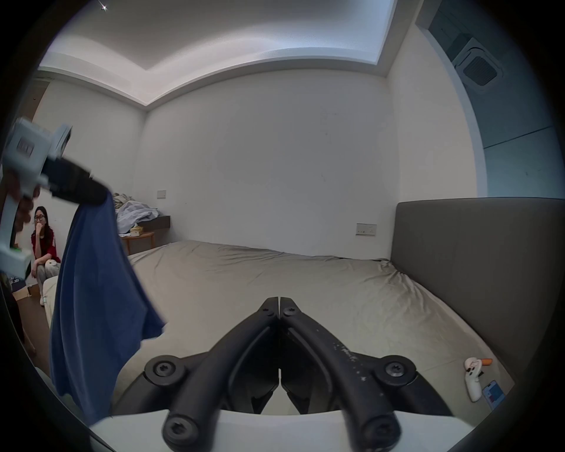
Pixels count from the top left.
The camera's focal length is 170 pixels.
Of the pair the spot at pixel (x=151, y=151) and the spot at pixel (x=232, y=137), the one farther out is the spot at pixel (x=151, y=151).
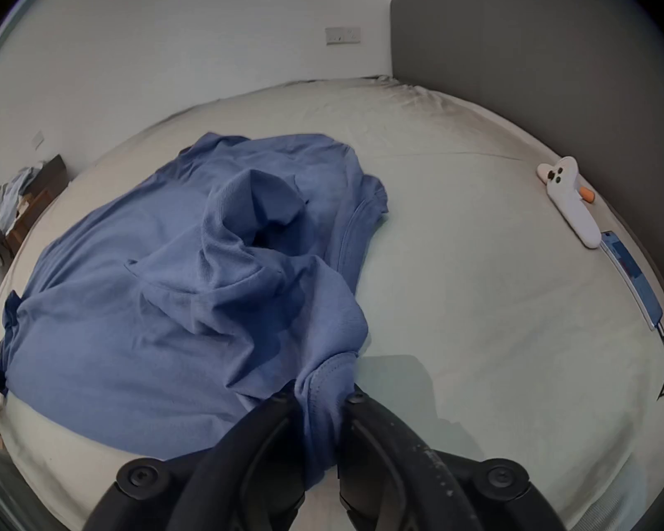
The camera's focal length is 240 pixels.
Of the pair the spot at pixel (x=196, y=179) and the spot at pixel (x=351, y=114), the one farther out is the spot at pixel (x=351, y=114).
